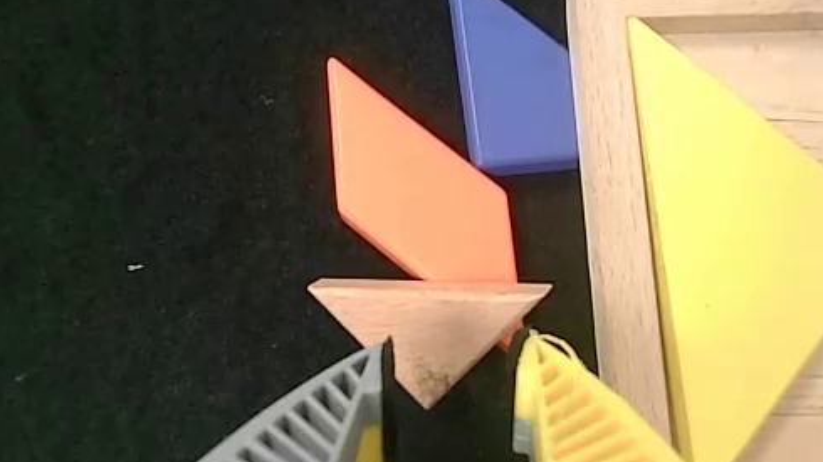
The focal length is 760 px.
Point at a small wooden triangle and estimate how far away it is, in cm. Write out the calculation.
Pixel: (430, 328)
Opposite edges: (425, 409), (429, 283)
Apparent size = √((429 - 425)² + (409 - 283)²) = 126 px
Actual size ≈ 2.5 cm
Depth = focal length × actual size / apparent size = 760 × 2.5 / 126 = 15.1 cm
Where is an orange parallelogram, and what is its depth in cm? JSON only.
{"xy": [419, 192], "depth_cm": 15.8}
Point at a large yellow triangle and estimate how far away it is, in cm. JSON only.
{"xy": [736, 242], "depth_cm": 15.2}
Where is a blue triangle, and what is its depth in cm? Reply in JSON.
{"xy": [509, 83], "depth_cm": 16.5}
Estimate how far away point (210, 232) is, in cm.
16.3
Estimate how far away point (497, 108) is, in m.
0.164
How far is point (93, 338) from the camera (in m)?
0.157
